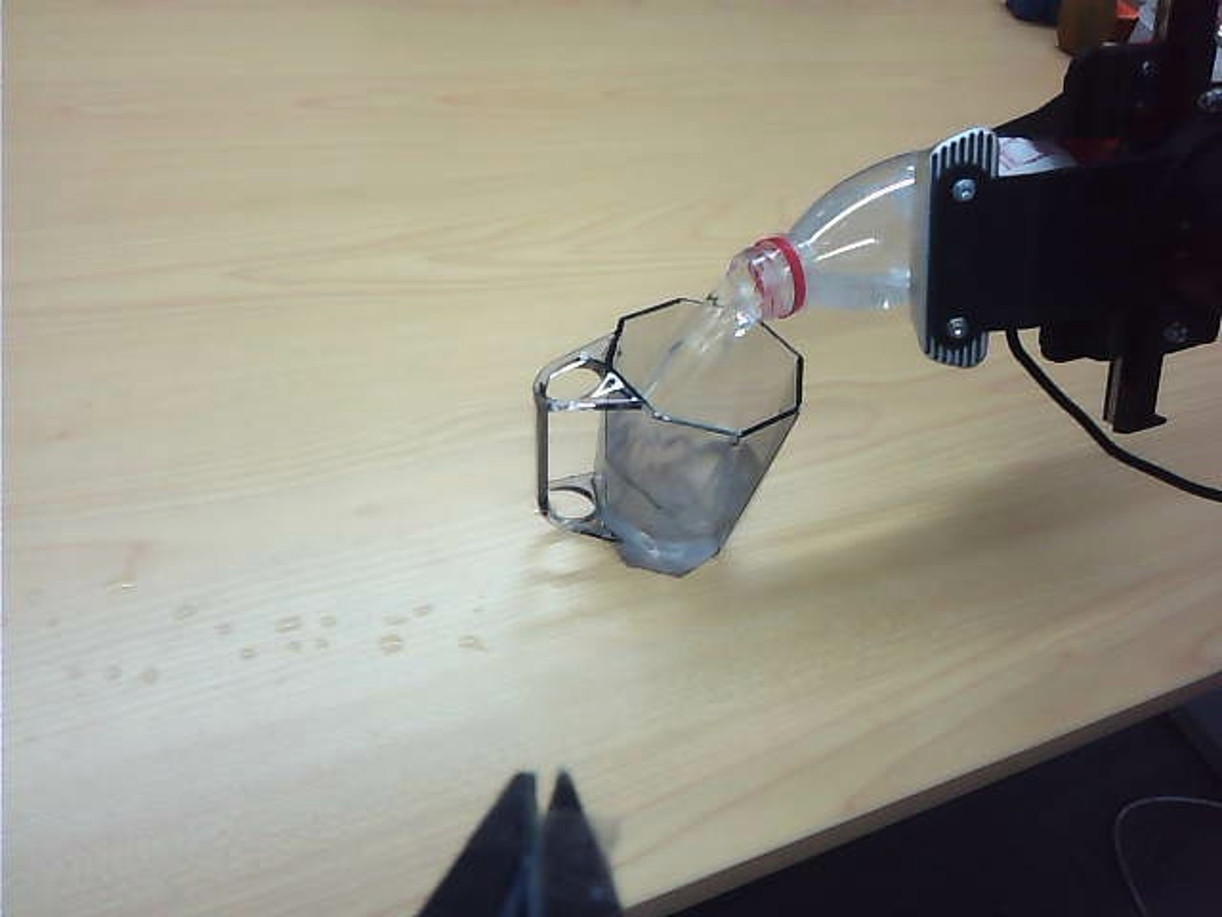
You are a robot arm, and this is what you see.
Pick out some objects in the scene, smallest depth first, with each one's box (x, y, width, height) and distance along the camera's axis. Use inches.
1. clear plastic mug: [533, 300, 269, 275]; 13.4 in
2. brown object: [4, 0, 1218, 917]; 14.1 in

